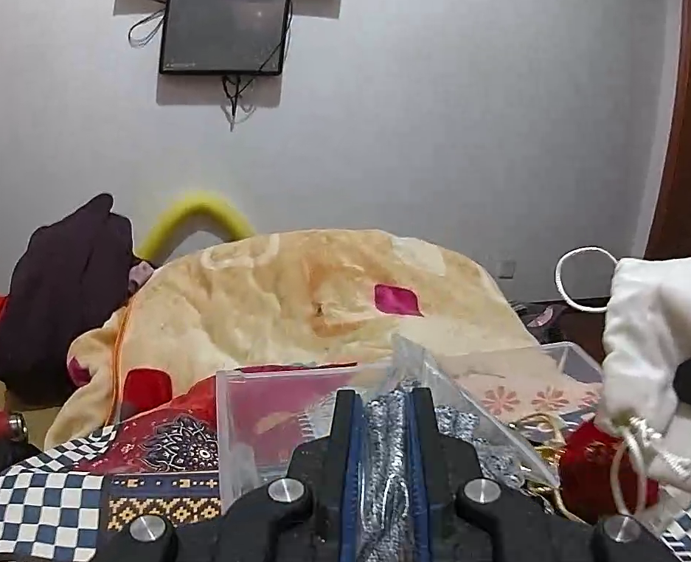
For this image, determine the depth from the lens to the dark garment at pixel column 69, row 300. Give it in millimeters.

About 679 millimeters.

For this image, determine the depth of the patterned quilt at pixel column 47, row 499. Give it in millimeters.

About 227 millimeters.

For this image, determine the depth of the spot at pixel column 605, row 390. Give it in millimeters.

About 134 millimeters.

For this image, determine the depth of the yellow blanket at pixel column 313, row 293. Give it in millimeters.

About 786 millimeters.

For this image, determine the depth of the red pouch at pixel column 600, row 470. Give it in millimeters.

About 215 millimeters.

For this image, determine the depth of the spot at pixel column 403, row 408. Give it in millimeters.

About 120 millimeters.

